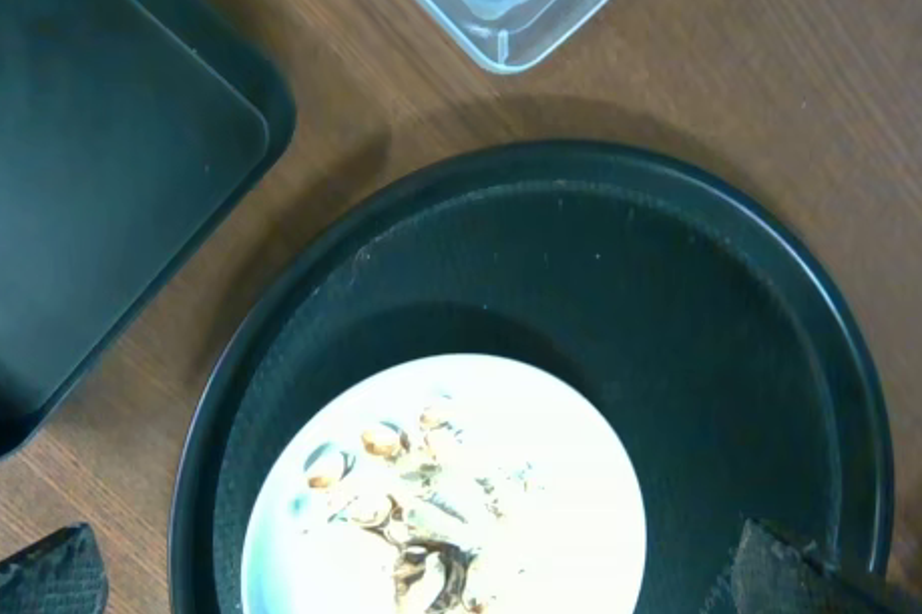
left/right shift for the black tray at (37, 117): left: 16 centimetres
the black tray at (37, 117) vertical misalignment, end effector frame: up: 3 centimetres
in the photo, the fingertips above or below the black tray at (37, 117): below
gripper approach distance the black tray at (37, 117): 20 centimetres
